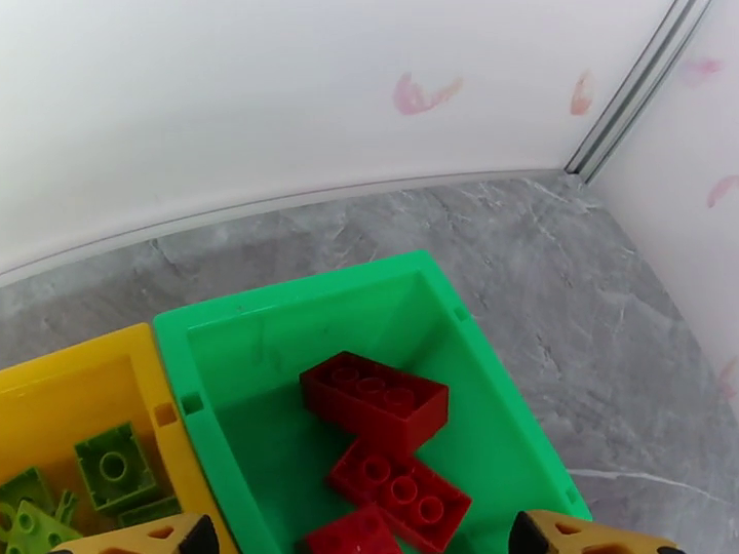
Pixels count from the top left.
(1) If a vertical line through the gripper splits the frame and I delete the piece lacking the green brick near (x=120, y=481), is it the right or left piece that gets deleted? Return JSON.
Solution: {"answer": "right"}
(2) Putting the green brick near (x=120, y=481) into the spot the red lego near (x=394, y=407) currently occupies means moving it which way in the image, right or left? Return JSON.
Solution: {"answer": "right"}
